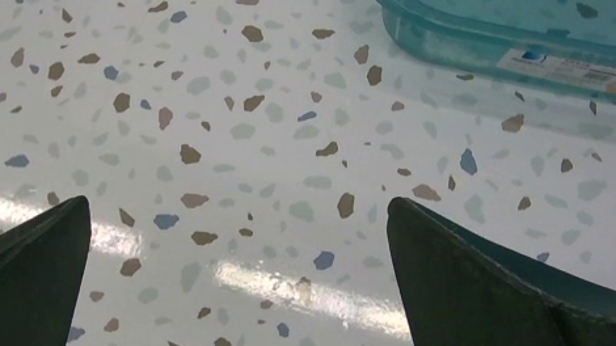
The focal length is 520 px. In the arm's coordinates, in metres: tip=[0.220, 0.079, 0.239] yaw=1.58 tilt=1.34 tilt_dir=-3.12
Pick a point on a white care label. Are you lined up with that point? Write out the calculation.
White care label: at (600, 77)
Spot straight below the gripper: (261, 325)
Error right in the image ≈ 0.252 m
Error up in the image ≈ 0.164 m
Image right, in the arm's axes = (cos(yaw), sin(yaw)) = (cos(1.58), sin(1.58)) = (-0.009, 1.000)
Image up, in the arm's axes = (-sin(yaw), cos(yaw)) = (-1.000, -0.009)
Move = error right * image right + error up * image up = 0.252 * (-0.009, 1.000) + 0.164 * (-1.000, -0.009) = (-0.166, 0.251) m
New position = tip + move = (0.220, 0.079) + (-0.166, 0.251) = (0.054, 0.330) m
Distance to move = sqrt((-0.166)^2 + 0.251^2) = 0.301 m
Lined up (within 0.02 m)? 0.301 >= 0.02, so no
